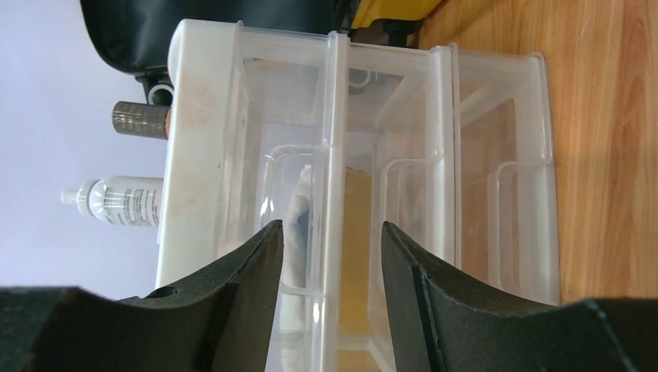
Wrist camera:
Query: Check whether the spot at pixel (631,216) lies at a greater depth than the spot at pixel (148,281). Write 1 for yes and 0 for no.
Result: 0
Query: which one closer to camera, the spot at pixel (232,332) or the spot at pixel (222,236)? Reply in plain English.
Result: The spot at pixel (232,332), it seems.
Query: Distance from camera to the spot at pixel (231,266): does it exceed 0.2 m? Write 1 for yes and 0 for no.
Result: 0
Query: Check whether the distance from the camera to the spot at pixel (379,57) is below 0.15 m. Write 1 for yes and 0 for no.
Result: 0
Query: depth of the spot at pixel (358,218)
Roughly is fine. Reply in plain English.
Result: Estimated at 0.43 m.
